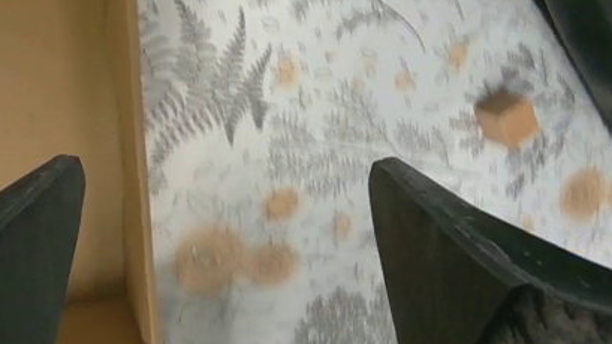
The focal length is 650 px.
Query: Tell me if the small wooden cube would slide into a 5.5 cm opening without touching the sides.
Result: yes
